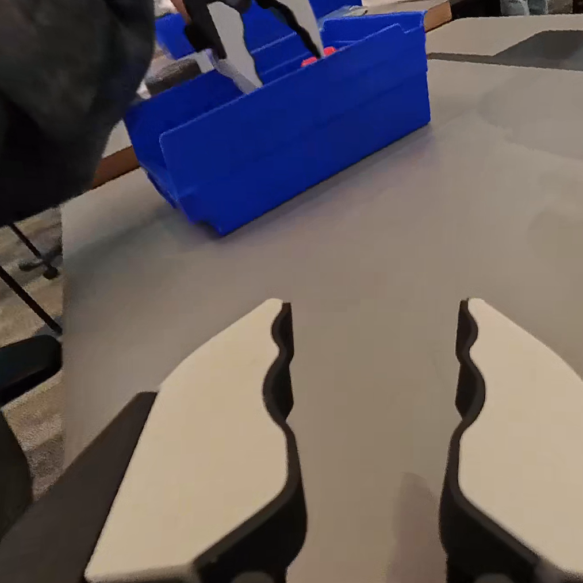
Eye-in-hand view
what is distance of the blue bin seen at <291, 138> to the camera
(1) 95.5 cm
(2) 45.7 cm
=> (2)
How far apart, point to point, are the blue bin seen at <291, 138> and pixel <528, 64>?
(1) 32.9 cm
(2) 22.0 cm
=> (1)
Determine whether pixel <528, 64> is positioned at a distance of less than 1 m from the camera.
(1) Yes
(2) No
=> (1)
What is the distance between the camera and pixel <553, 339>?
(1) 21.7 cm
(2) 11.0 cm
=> (1)
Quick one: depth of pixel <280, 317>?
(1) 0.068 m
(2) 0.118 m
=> (2)
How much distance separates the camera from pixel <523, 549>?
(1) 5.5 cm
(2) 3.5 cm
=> (1)
